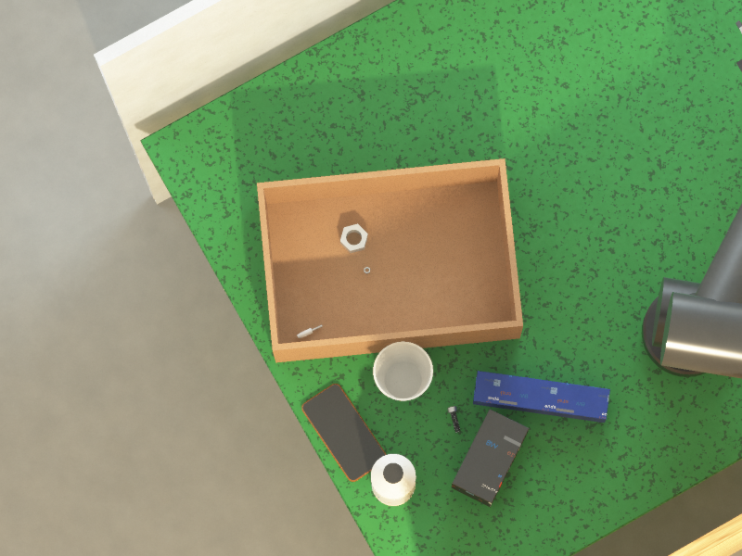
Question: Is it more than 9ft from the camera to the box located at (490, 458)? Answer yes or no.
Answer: Yes.

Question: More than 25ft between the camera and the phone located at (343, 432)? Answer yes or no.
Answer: No.

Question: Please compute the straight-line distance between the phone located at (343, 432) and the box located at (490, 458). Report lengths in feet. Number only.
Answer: 0.8

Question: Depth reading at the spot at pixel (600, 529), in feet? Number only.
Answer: 14.4

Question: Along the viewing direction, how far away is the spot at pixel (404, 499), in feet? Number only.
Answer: 14.3

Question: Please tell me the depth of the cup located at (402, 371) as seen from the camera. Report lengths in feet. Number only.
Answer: 14.5

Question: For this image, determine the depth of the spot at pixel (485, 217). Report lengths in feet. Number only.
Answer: 14.7

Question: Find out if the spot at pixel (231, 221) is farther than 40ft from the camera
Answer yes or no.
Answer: No.

